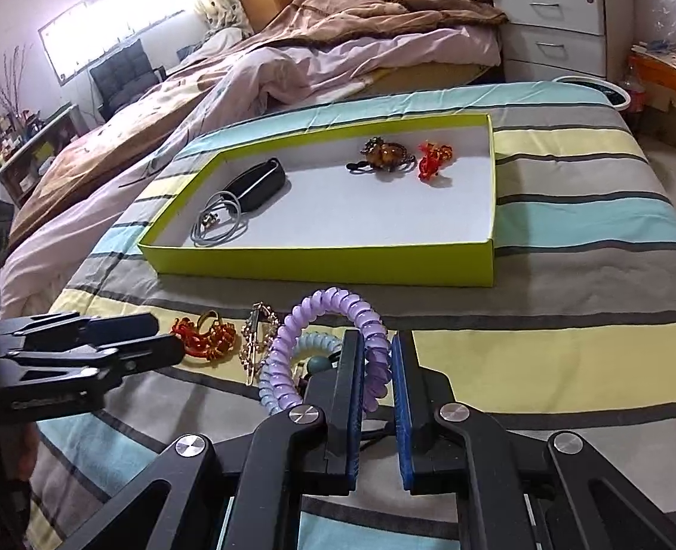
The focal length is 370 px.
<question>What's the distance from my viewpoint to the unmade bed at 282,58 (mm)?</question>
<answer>766 mm</answer>
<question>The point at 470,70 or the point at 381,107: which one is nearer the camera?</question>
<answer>The point at 381,107</answer>
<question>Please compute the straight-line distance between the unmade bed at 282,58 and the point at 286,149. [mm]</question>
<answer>582 mm</answer>
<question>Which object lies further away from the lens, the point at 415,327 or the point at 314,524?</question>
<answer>The point at 415,327</answer>
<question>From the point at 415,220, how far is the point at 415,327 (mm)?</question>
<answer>84 mm</answer>
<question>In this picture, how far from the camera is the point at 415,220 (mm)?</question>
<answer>242 mm</answer>
